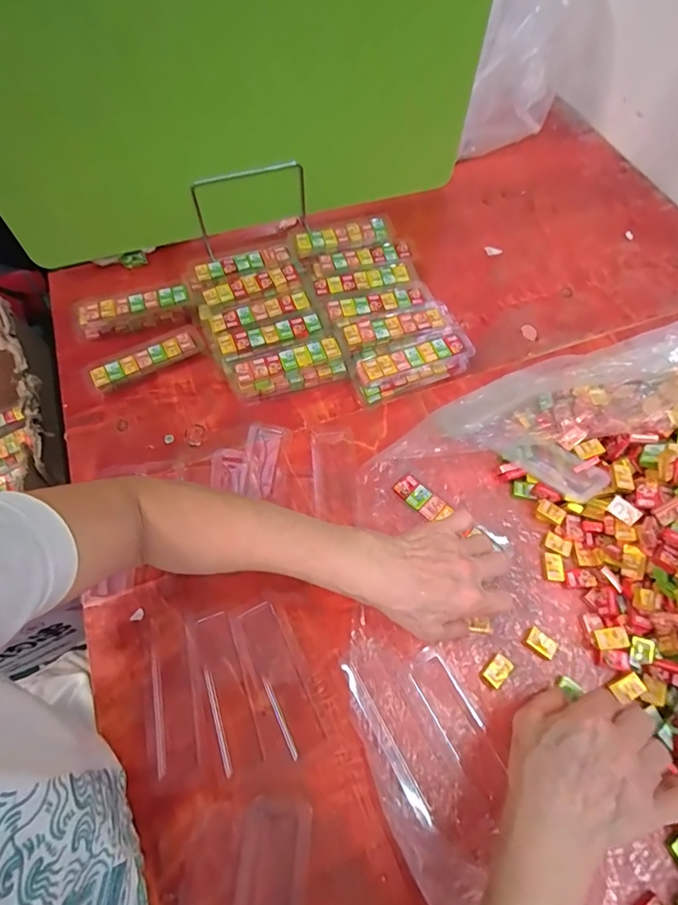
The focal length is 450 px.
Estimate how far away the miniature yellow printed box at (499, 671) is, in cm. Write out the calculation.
Edges: (508, 658), (486, 683)
Real size: about 2.9 cm
Size in the image = sqrt((508 - 486)^2 + (683 - 658)^2) = 33 px
Depth = focal length * real size / size in the image = 450 * 2.9 / 33 = 39.5 cm
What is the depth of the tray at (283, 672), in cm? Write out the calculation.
Edges: (255, 606), (297, 761)
Real size: about 13.9 cm
Size in the image = sqrt((297 - 255)^2 + (761 - 606)^2) = 161 px
Depth = focal length * real size / size in the image = 450 * 13.9 / 161 = 38.9 cm
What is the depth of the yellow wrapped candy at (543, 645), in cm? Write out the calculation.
Edges: (527, 633), (554, 655)
Real size: about 3.2 cm
Size in the image = sqrt((554 - 527)^2 + (655 - 633)^2) = 35 px
Depth = focal length * real size / size in the image = 450 * 3.2 / 35 = 41.1 cm
